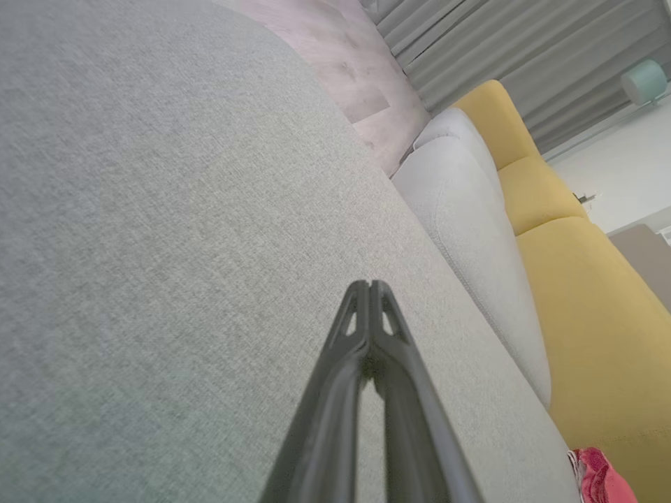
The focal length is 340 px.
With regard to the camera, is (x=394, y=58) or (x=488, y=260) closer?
(x=488, y=260)

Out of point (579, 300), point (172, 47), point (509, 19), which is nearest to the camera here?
point (172, 47)

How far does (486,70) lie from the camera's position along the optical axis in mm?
3073

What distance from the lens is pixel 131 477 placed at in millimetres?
108

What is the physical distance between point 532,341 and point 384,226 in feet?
2.011

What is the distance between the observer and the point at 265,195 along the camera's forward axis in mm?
211

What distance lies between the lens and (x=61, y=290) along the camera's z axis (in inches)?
4.64

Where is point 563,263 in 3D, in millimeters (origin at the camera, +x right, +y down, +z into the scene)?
(849, 44, 1193)

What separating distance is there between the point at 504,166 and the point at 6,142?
2871 millimetres

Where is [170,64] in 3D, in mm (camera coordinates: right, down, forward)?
(-96, -110, 211)

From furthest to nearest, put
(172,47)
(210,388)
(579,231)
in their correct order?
(579,231) → (172,47) → (210,388)

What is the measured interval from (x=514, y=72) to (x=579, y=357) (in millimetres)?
3074

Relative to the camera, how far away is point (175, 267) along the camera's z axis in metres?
0.149

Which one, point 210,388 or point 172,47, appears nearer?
point 210,388

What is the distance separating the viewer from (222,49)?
0.873ft

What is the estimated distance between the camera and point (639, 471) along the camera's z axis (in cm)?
62.0

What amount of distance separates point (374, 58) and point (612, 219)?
188.1 cm

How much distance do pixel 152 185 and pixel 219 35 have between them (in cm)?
17.7

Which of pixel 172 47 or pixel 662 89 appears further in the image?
pixel 662 89

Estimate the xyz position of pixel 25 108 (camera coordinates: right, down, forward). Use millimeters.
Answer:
(-118, -55, 138)

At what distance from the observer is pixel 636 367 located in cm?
70.7

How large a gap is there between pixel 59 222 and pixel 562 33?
3.828 m

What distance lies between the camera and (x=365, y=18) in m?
2.967
